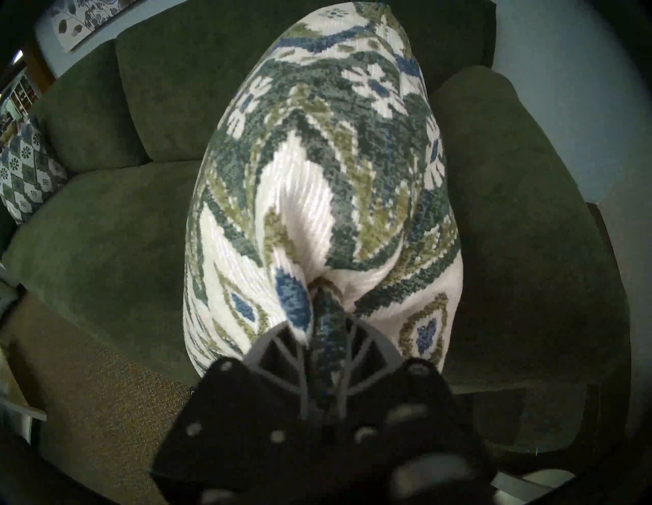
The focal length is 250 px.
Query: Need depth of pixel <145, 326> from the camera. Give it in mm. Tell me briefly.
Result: Pixel <145, 326> sits 458 millimetres from the camera.
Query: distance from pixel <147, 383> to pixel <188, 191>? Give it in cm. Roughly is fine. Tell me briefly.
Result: Between pixel <147, 383> and pixel <188, 191>, the distance is 84 centimetres.
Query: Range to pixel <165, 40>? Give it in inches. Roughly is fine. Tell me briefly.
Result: The z-distance from the camera to pixel <165, 40> is 20 inches.
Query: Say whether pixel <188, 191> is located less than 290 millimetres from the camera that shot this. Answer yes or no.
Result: No.
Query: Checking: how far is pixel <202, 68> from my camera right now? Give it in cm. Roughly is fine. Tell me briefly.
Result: Pixel <202, 68> has a depth from the camera of 54 centimetres.
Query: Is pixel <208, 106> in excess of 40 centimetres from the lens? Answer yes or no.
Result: Yes.
